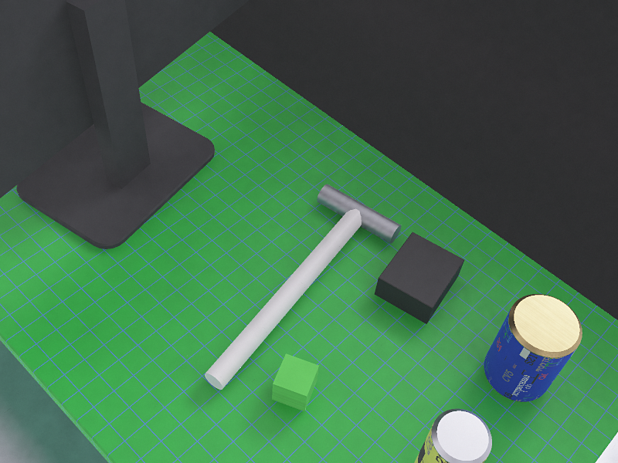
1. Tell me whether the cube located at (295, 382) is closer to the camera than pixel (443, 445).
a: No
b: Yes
a: No
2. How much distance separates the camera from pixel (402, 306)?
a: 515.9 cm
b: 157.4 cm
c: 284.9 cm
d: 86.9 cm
d: 86.9 cm
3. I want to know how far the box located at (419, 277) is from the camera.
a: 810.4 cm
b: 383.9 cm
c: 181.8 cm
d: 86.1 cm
d: 86.1 cm
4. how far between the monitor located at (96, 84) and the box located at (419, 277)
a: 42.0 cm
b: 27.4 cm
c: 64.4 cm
a: 42.0 cm
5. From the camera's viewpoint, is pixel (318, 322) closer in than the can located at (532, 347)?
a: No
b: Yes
a: No
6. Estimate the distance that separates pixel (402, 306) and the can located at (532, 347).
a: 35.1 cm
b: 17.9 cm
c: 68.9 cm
b: 17.9 cm
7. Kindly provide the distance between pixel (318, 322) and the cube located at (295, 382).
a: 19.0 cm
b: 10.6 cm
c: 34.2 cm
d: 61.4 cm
b: 10.6 cm
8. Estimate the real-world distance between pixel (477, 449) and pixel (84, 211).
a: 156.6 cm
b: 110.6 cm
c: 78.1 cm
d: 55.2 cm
d: 55.2 cm
